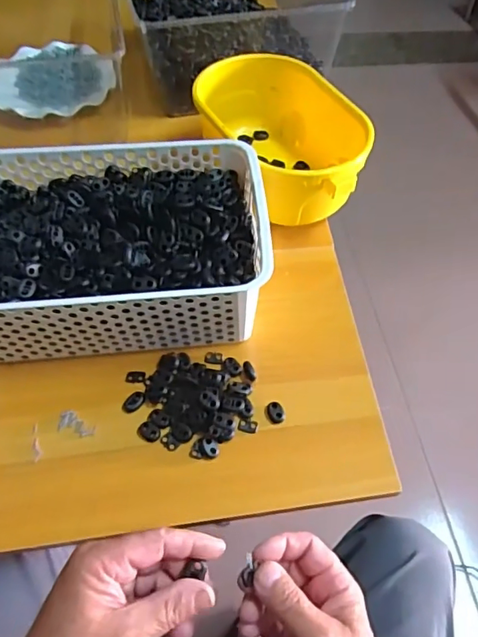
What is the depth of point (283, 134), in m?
0.59
